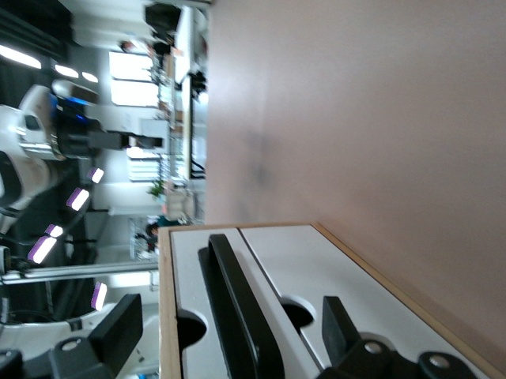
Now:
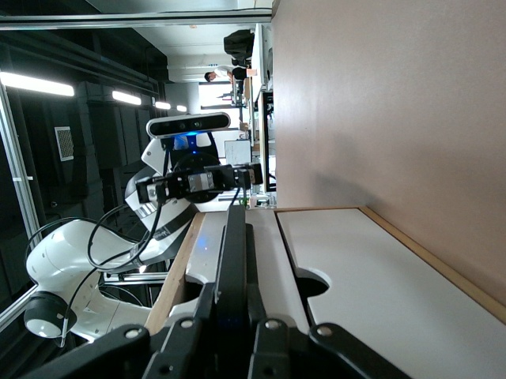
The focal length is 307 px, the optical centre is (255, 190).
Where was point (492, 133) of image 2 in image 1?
[441, 191]
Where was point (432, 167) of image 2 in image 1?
[386, 204]
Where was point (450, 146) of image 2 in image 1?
[404, 191]
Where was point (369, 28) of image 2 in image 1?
[330, 61]
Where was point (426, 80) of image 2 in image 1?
[386, 129]
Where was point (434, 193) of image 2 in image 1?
[386, 225]
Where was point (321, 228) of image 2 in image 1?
[286, 248]
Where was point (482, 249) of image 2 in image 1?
[426, 278]
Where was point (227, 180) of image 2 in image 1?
moved
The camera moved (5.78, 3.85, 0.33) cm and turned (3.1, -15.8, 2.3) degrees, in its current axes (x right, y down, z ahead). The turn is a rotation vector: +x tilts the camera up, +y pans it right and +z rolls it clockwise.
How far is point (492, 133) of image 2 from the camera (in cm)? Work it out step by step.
In image 1: (441, 191)
Lens distortion: small
Corrected for the turn = (441, 191) rotated by (-3.1, 15.8, -2.3) degrees = (585, 199)
Shift in x = 585 − 492 = 93 px
Pixels from centre = 585 − 255 = 330 px
Depth = (focal length × move right − pixels from centre × move ahead) / shift = (307 × 5.78 − 330 × 0.33) / 93 = (1774.46 − 108.9) / 93 = 1665.56 / 93 = 17.9 cm
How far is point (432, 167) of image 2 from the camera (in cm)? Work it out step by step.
In image 1: (386, 204)
Lens distortion: small
Corrected for the turn = (386, 204) rotated by (-3.1, 15.8, -2.3) degrees = (505, 217)
Shift in x = 505 − 432 = 73 px
Pixels from centre = 505 − 255 = 250 px
Depth = (focal length × move right − pixels from centre × move ahead) / shift = (307 × 5.78 − 250 × 0.33) / 73 = (1774.46 − 82.5) / 73 = 1691.96 / 73 = 23.2 cm
